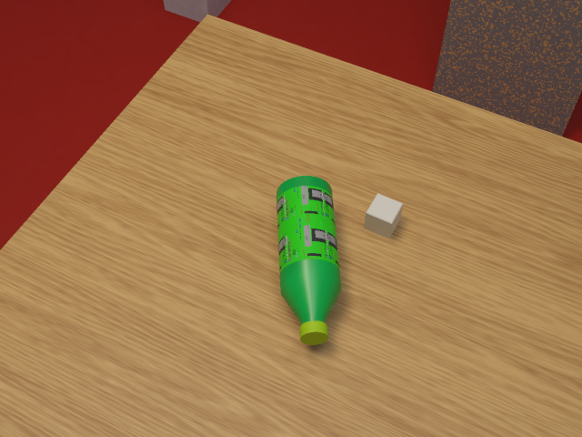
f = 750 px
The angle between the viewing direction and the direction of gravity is 36 deg.
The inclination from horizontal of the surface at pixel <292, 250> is 35 deg.
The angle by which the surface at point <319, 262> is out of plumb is 73 deg.
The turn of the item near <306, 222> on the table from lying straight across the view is 87 deg.
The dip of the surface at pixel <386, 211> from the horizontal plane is 0 deg.
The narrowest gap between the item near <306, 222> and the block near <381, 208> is 1.5 inches.
